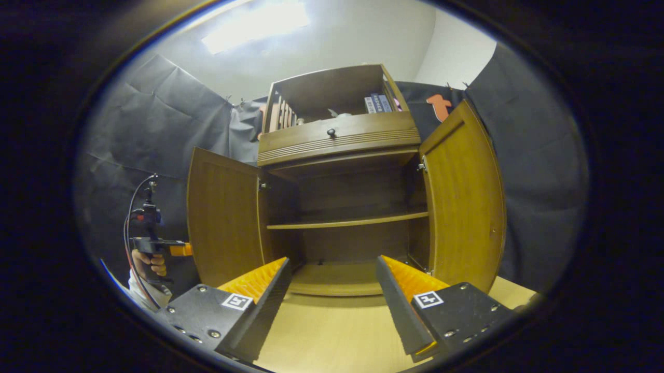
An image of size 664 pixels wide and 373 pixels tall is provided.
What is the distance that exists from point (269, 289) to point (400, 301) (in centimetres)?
8.4

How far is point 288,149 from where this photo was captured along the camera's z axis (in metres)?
0.506

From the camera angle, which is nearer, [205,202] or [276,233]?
[205,202]

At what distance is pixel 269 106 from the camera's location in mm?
595

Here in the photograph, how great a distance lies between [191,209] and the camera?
0.260 metres

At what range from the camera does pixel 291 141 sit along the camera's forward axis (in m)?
0.509

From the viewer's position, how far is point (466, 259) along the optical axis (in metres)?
0.227

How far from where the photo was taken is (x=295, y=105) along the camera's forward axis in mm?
845

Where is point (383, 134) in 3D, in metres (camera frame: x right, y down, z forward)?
(0.153, -0.193, 0.466)

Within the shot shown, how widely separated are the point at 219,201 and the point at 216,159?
4.73 inches

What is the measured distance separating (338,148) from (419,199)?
33.8 cm

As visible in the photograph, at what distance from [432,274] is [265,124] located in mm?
841

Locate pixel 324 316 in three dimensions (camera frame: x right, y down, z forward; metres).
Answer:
(-0.027, 0.476, 0.402)

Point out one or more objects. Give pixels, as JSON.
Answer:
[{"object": "pale wood tabletop", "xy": [332, 336]}]

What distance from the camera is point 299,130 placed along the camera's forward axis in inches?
20.07

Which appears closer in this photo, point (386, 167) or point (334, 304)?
point (334, 304)

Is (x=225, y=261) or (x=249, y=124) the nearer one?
(x=225, y=261)

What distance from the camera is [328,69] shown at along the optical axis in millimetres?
587
